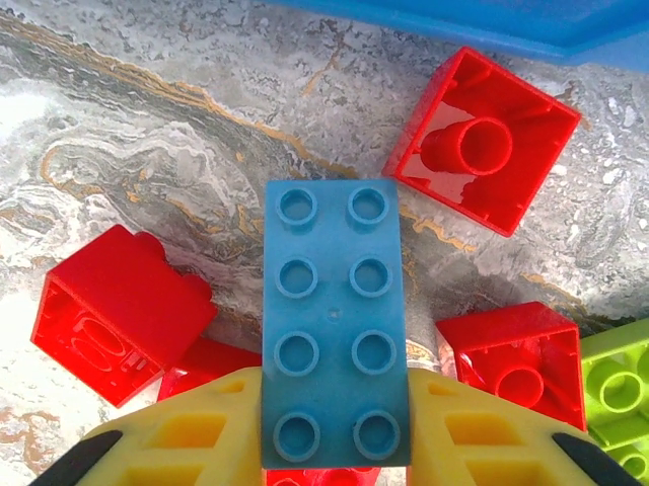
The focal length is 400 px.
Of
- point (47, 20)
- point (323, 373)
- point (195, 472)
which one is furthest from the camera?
point (47, 20)

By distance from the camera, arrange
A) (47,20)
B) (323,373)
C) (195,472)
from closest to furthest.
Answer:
(195,472) → (323,373) → (47,20)

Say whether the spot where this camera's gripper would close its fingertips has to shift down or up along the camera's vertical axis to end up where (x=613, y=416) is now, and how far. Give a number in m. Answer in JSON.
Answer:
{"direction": "down", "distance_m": 0.019}

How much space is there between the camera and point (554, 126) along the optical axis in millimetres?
91

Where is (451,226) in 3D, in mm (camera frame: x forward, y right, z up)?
(116, 36, 5)

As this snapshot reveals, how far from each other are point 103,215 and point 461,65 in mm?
102

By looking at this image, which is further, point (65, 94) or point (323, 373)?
point (65, 94)

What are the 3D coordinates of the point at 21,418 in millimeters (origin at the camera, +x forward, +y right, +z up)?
(123, -96, -55)

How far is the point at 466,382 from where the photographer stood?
10.1cm

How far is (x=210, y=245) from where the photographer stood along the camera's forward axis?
0.115m

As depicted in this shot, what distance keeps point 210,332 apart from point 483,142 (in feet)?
0.303

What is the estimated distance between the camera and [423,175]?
112mm

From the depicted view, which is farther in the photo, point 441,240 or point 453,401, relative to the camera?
point 441,240

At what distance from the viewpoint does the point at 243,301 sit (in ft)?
0.389

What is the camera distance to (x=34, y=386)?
121 millimetres

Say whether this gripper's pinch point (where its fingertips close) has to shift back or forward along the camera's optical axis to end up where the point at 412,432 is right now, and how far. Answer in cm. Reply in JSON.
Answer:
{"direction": "back", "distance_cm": 2.1}

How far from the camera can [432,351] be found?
0.406 ft

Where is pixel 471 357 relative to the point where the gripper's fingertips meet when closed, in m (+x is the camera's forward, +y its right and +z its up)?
(0.010, 0.035, 0.005)

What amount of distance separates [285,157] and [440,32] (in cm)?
5.0

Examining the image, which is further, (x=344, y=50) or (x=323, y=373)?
(x=344, y=50)

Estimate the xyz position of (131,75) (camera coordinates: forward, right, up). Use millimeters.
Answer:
(105, -53, 45)

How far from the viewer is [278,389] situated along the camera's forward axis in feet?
0.267

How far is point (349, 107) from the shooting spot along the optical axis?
109 mm

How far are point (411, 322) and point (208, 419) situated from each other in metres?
0.070

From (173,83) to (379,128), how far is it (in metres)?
0.057

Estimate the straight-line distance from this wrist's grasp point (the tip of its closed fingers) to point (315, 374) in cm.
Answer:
1.5

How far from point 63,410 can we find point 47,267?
46mm
